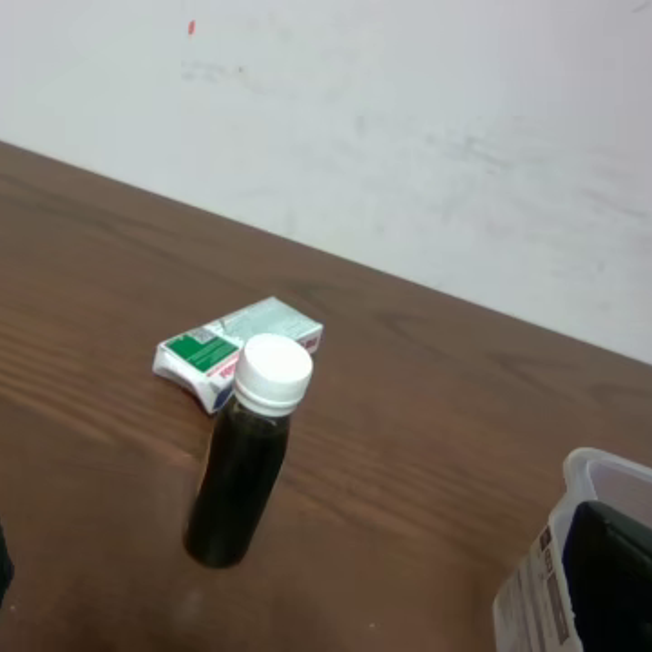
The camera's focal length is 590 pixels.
how far ahead of the gripper tips is the dark bottle at column 274, row 368 along its axis ~12.9 cm
How far should the hand move laterally to line up with the dark bottle at column 274, row 368? 0.1 cm to the right
